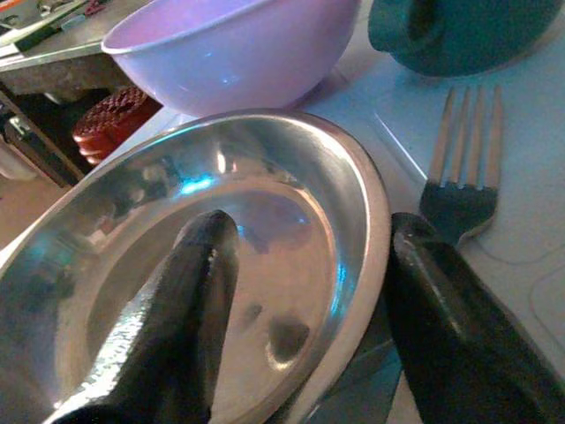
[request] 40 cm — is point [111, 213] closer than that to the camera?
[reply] yep
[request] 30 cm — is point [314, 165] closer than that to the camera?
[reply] yep
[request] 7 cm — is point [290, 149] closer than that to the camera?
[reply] nope
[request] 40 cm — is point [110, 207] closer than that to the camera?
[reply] yep
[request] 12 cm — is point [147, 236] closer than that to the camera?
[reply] nope
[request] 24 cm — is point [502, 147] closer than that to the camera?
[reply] yep
